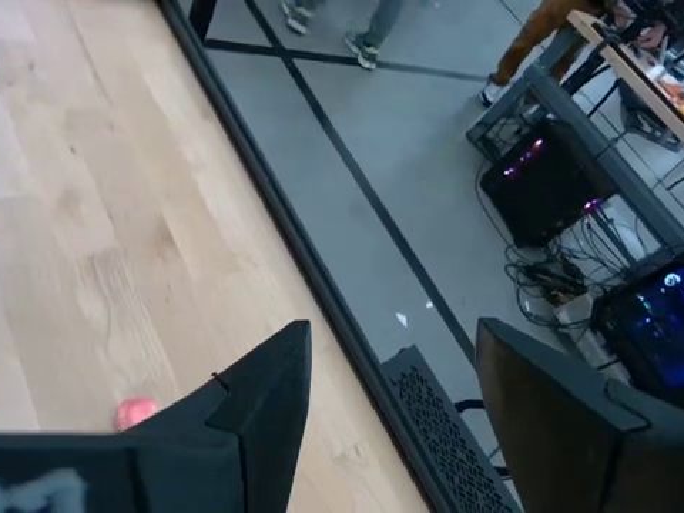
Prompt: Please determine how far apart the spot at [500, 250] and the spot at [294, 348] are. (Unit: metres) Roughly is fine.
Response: 2.33 m or so.

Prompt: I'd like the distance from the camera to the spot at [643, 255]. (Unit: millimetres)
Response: Roughly 2348 mm.

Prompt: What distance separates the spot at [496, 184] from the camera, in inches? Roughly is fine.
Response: It's 99 in away.

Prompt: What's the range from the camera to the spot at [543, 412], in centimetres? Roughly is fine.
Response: About 7 cm.

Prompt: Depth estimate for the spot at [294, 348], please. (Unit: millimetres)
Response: Looks like 88 mm.

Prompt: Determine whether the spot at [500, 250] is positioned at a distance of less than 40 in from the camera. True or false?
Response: False.

